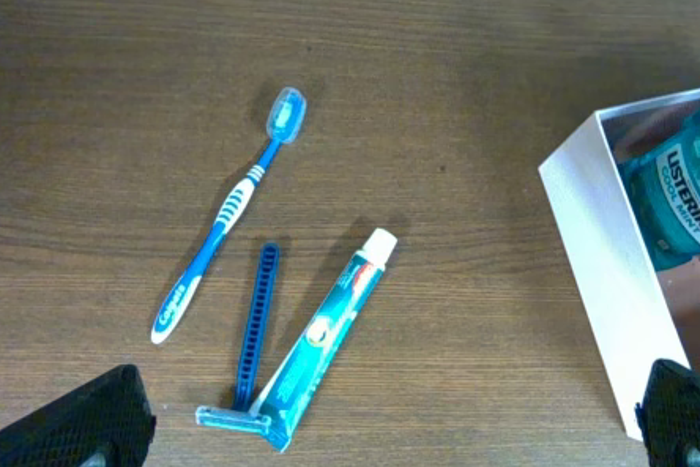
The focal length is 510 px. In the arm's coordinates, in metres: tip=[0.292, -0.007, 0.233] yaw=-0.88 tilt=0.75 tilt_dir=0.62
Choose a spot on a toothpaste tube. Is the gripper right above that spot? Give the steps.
Toothpaste tube: pixel (270, 420)
Going straight down, the gripper lands at: (371, 369)
Error right in the picture ≈ -0.059 m
Error up in the picture ≈ -0.029 m
Picture right, in the arm's axes = (cos(yaw), sin(yaw)) = (cos(-0.88), sin(-0.88)) = (0.637, -0.771)
Picture up, in the arm's axes = (-sin(yaw), cos(yaw)) = (0.771, 0.637)
Move = error right * picture right + error up * picture up = -0.059 * (0.637, -0.771) + (-0.029) * (0.771, 0.637) = (-0.060, 0.027) m
Target = tip + move = (0.292, -0.007) + (-0.060, 0.027) = (0.232, 0.020) m
Length of the move = sqrt((-0.060)^2 + 0.027^2) = 0.066 m
Lined up (within 0.02 m)? 0.066 >= 0.02, so no
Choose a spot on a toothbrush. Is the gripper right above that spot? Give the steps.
Toothbrush: pixel (289, 106)
Going straight down, the gripper lands at: (371, 369)
Error right in the picture ≈ -0.060 m
Error up in the picture ≈ 0.170 m
Picture right, in the arm's axes = (cos(yaw), sin(yaw)) = (cos(-0.88), sin(-0.88)) = (0.637, -0.771)
Picture up, in the arm's axes = (-sin(yaw), cos(yaw)) = (0.771, 0.637)
Move = error right * picture right + error up * picture up = -0.060 * (0.637, -0.771) + 0.170 * (0.771, 0.637) = (0.093, 0.155) m
Target = tip + move = (0.292, -0.007) + (0.093, 0.155) = (0.385, 0.148) m
Length of the move = sqrt(0.093^2 + 0.155^2) = 0.181 m
Lined up (within 0.02 m)? 0.181 >= 0.02, so no
